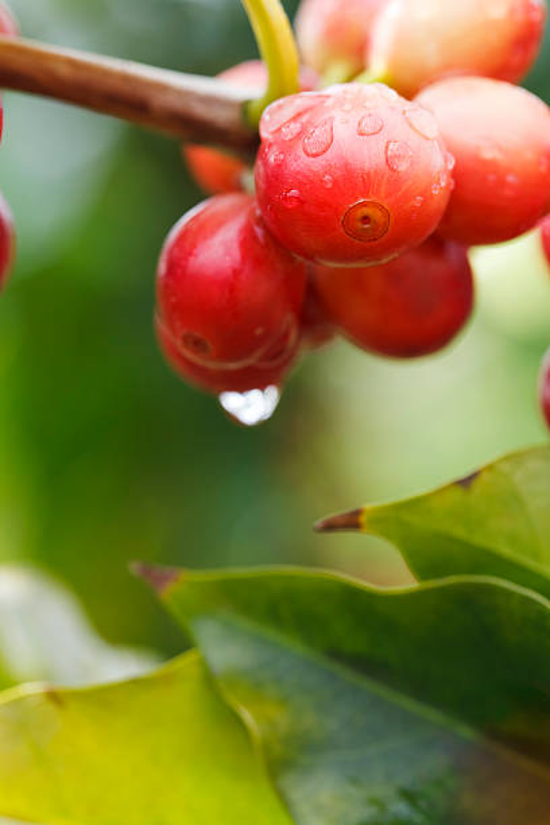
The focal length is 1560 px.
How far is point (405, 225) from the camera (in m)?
0.102
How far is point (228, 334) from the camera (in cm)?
11.1
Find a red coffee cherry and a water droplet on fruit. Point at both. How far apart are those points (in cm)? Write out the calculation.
Red coffee cherry: pixel (351, 174), depth ≈ 10.0 cm
Water droplet on fruit: pixel (251, 405), depth ≈ 12.7 cm
Difference in the image plane ≈ 1.6 cm
Depth difference = 12.7 - 10.0 = 2.7 cm
Straight-line distance = √(difference in the image plane² + depth difference²) = √(1.6² + 2.7²) = 3.1 cm
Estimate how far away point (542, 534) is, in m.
0.110
